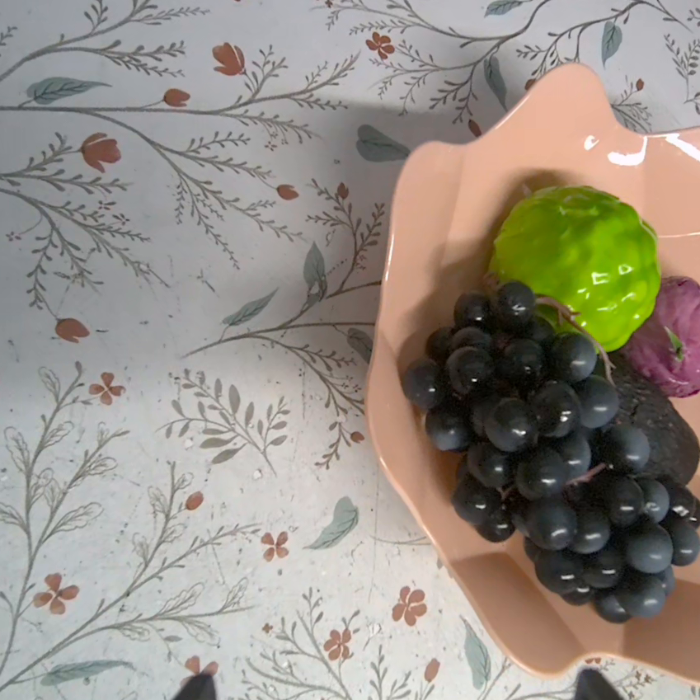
Would the centre of the photo get closer to the bumpy lime-green fruit at x=575, y=243 if the bumpy lime-green fruit at x=575, y=243 were nudged slightly leftward?

yes

If the camera pans right, will the bumpy lime-green fruit at x=575, y=243 drift toward the middle of the frame?

yes

